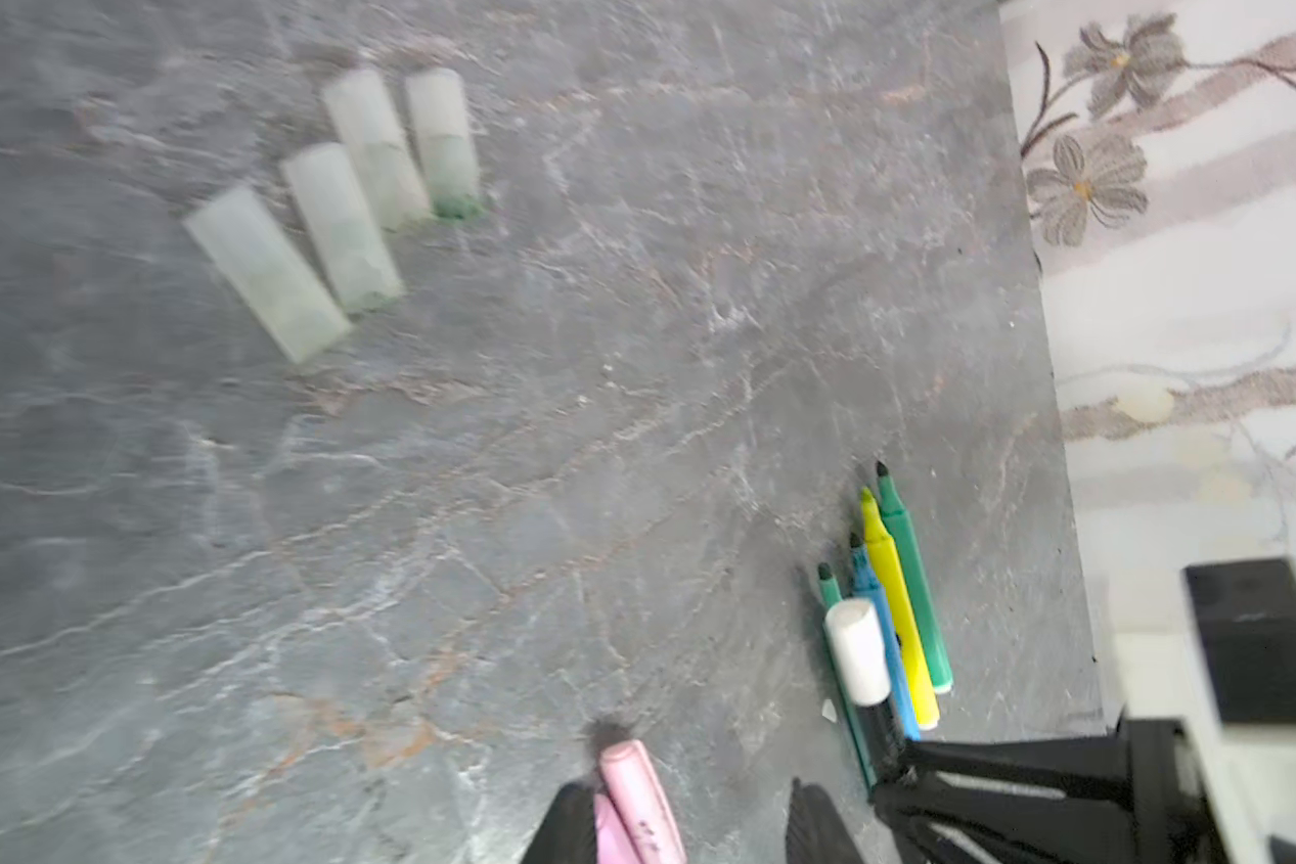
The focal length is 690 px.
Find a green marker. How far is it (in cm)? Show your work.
Pixel: (890, 495)
Endpoints: (879, 463), (948, 692)
Size in pixels = sqrt((948 - 879)^2 + (692 - 463)^2) = 239 px
Actual size ≈ 12.2 cm
Distance from the camera = focal length * actual size / size in pixels = 690 * 12.2 / 239 = 35.2 cm
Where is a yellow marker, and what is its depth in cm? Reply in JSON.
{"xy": [883, 554], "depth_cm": 33.8}
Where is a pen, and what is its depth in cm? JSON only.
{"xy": [637, 793], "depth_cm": 21.0}
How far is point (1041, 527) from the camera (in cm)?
54.7
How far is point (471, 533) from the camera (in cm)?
19.3
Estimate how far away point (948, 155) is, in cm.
49.1
